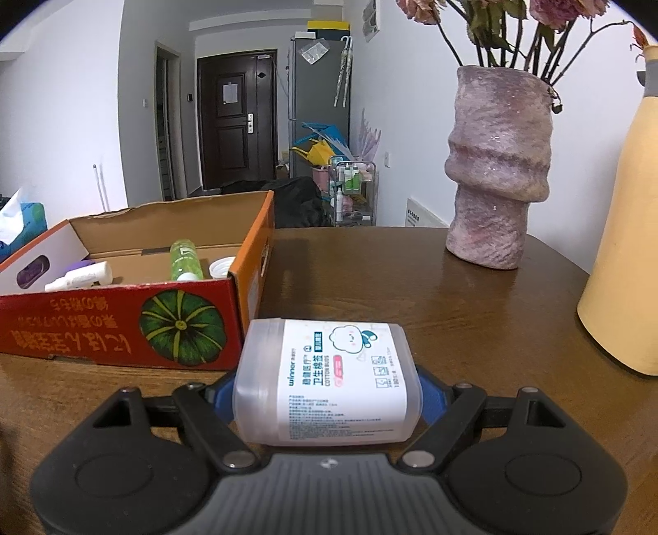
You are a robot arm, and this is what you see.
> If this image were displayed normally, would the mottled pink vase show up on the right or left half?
Right
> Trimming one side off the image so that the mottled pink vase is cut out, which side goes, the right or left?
Right
